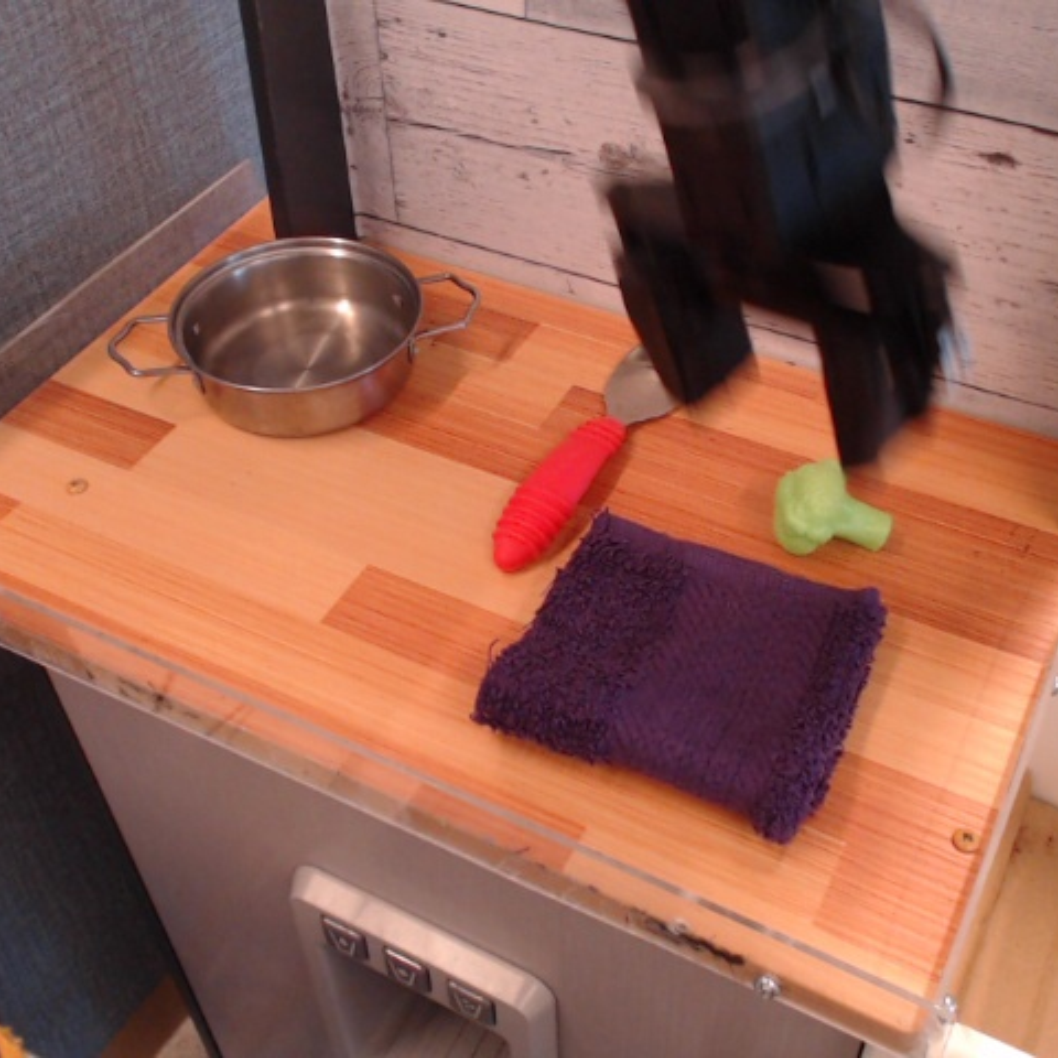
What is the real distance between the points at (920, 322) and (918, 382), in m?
0.036
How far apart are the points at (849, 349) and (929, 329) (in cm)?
1.8
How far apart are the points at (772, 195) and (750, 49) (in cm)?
3.6
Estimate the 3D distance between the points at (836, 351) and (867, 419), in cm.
2.1
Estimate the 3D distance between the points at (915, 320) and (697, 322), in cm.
7.7
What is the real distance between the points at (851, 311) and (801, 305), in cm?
1.3
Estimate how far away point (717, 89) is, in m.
0.286
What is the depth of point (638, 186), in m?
0.351
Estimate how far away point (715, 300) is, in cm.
35.0
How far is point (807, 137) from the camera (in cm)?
30.4
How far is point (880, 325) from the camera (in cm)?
31.1
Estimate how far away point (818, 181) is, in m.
0.314
